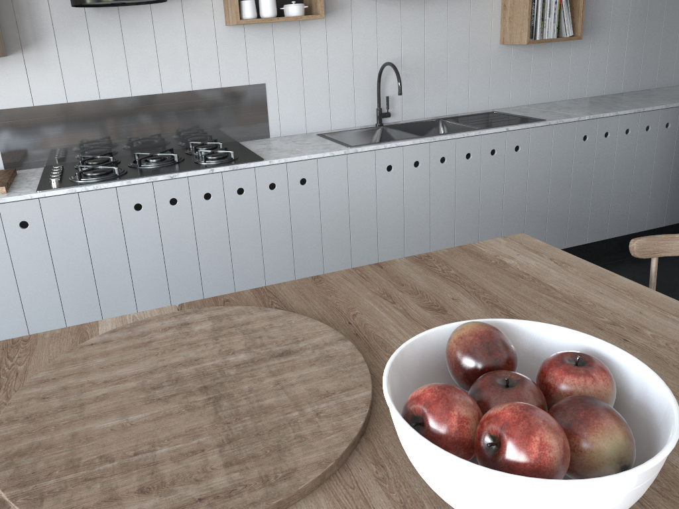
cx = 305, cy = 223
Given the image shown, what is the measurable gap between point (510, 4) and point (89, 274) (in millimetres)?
2762

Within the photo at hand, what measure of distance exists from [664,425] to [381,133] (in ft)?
9.21

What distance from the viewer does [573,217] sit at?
342cm

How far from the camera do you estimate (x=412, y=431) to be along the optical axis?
0.61 m

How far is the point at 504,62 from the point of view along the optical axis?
3631mm

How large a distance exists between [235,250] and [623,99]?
8.91 feet

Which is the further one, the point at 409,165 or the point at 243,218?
the point at 409,165

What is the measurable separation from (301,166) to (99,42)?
1.15m

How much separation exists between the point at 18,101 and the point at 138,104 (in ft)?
1.82

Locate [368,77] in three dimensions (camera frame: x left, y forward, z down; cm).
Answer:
(-36, 335, -83)

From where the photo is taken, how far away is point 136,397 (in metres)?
0.95

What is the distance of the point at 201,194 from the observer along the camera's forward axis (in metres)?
2.63

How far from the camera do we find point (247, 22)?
110 inches

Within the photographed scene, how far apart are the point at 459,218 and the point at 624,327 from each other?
2.08m

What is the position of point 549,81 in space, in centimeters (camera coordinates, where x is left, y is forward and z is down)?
(-157, 378, -92)

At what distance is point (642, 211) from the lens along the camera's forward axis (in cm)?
359

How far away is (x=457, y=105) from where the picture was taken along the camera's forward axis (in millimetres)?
3602

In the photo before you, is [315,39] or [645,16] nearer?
[315,39]

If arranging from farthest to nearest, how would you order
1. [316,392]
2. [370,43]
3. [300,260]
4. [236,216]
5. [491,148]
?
1. [370,43]
2. [491,148]
3. [300,260]
4. [236,216]
5. [316,392]

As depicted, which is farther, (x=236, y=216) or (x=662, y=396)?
(x=236, y=216)

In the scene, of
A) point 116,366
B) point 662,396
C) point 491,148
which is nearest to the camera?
point 662,396

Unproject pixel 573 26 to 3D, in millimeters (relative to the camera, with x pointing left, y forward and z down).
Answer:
(-1600, 3503, -1178)

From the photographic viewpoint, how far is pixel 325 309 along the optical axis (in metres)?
1.24
